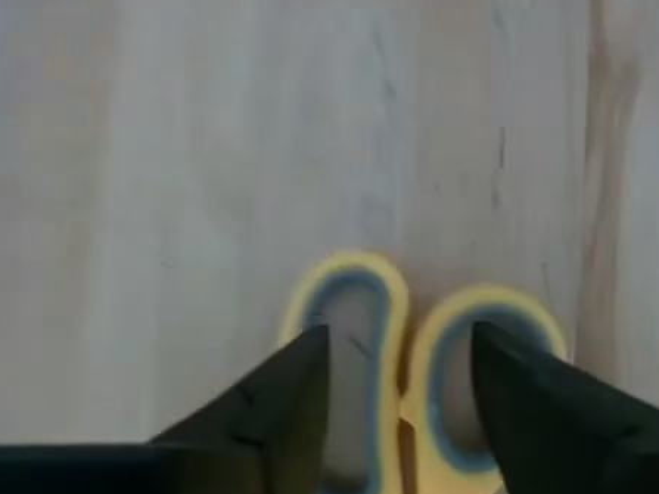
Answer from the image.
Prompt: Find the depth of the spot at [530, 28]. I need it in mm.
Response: 135

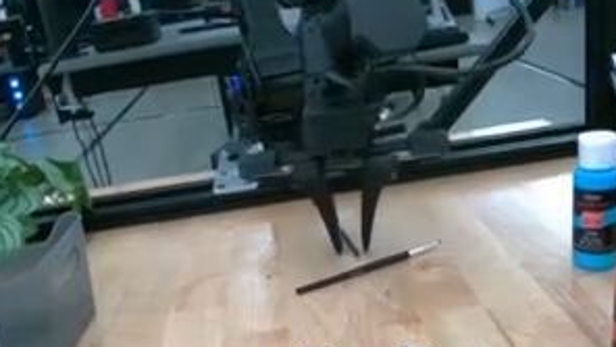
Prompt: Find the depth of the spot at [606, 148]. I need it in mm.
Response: 479

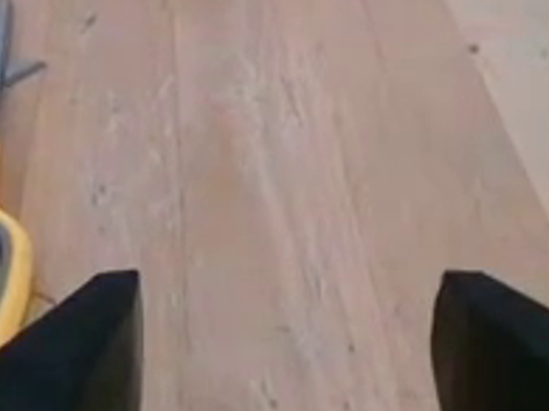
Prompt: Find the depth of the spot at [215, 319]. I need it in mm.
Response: 227

